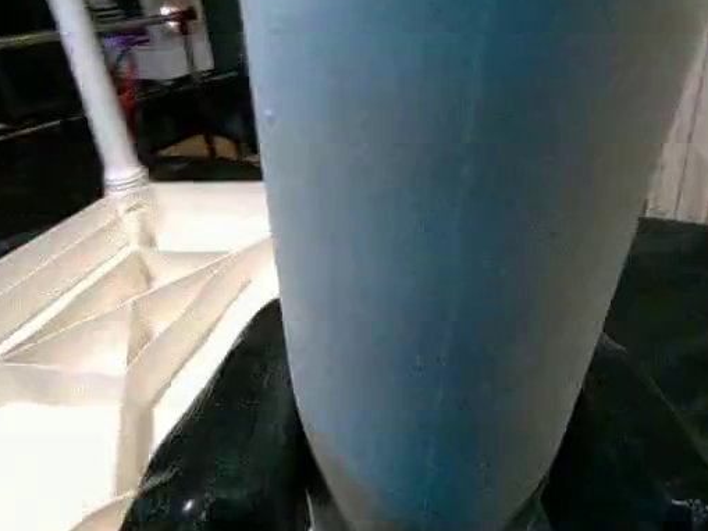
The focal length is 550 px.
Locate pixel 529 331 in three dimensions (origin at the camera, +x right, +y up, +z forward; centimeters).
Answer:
(1.9, -0.7, 5.8)

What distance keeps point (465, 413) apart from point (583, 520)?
28 millimetres

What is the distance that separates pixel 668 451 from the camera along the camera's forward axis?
6.5 centimetres

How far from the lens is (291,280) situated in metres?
0.063

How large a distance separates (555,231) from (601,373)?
1.41 inches

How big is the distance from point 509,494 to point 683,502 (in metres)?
0.022

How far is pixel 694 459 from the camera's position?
6.3 centimetres

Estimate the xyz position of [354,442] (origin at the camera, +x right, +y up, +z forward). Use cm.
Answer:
(0.0, -2.3, 7.0)

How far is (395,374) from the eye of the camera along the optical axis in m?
0.061

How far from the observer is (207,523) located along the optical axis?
57 mm

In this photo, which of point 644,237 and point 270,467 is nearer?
point 270,467

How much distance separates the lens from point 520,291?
55mm

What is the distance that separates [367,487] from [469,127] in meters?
0.050

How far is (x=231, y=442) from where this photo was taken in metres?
0.066

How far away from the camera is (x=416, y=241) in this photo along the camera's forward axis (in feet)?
0.171

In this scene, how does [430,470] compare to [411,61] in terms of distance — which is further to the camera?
[430,470]
